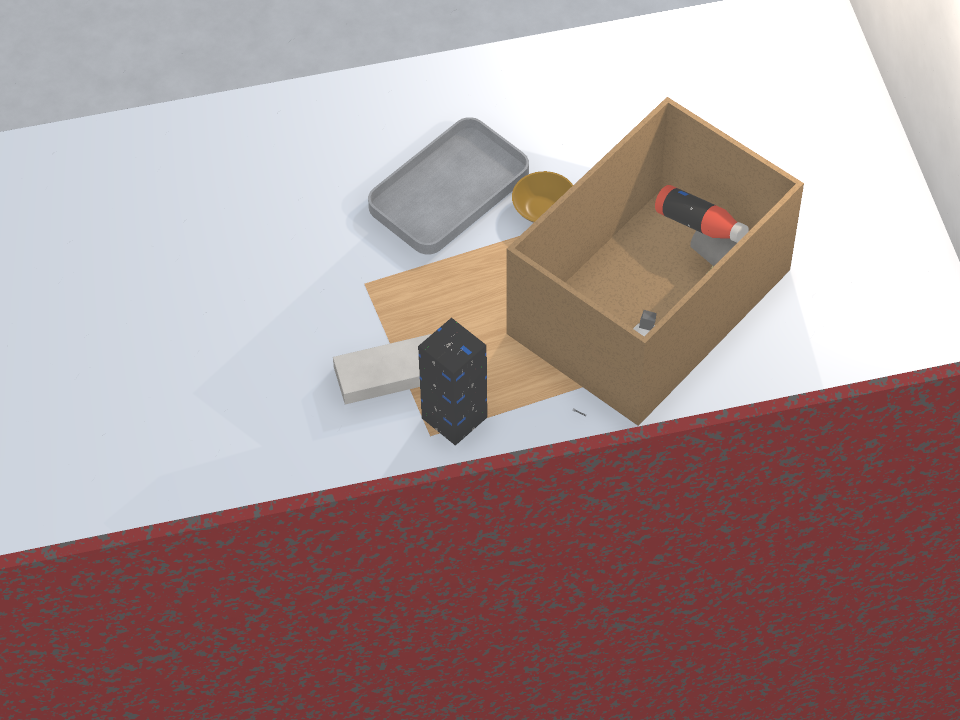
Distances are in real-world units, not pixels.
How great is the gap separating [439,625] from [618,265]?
0.703 m

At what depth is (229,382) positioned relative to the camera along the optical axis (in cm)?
379.8

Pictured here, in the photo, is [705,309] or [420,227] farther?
[420,227]

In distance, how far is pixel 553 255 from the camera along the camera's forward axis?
3794mm

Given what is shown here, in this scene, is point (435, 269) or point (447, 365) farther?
point (435, 269)

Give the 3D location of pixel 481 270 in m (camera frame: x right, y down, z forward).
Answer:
(0.002, -0.140, 3.911)

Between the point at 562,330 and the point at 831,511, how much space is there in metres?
0.492

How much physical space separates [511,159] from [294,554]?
3.269 feet

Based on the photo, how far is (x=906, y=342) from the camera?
12.562ft

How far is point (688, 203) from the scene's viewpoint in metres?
3.845

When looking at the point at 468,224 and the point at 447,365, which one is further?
the point at 468,224

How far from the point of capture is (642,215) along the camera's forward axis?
3965 millimetres

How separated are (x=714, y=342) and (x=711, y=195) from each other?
24.8 cm

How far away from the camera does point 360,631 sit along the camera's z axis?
3491mm

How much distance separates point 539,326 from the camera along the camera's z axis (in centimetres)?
375.2

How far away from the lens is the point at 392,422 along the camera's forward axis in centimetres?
375.5

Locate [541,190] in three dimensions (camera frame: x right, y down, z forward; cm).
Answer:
(9.8, -27.1, 399.1)
